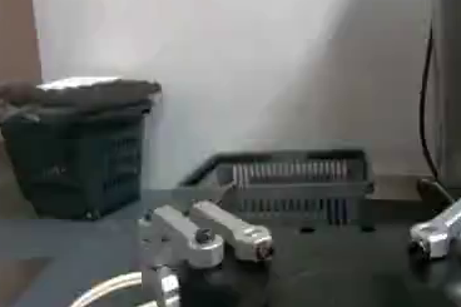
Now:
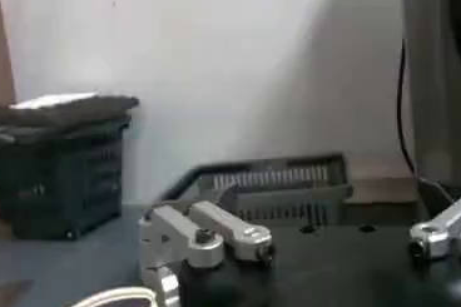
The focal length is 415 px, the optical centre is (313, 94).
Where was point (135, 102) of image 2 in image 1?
[157, 87]
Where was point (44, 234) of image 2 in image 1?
[65, 213]
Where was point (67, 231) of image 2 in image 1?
[86, 211]
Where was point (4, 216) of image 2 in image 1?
[27, 193]
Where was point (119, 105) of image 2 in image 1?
[141, 90]
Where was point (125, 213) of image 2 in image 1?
[144, 197]
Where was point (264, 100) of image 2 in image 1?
[285, 92]
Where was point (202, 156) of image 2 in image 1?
[222, 144]
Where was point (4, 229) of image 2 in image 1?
[27, 207]
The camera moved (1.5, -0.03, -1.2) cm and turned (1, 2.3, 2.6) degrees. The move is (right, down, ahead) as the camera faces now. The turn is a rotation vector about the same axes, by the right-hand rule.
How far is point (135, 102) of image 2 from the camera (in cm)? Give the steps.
Same point in image 1: (157, 87)
Lens distortion: small
Without the rotation = (157, 87) rotated by (-1, -2.3, -2.6) degrees = (138, 102)
Shift in x = 138 - 135 = 3 px, too small to triangulate
Depth ≈ 143.1 cm
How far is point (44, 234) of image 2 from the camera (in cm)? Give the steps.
Same point in image 1: (65, 213)
Lens distortion: small
Without the rotation = (65, 213) rotated by (-1, -2.3, -2.6) degrees = (46, 236)
Shift in x = 46 - 44 = 2 px, too small to triangulate
Depth ≈ 135.5 cm
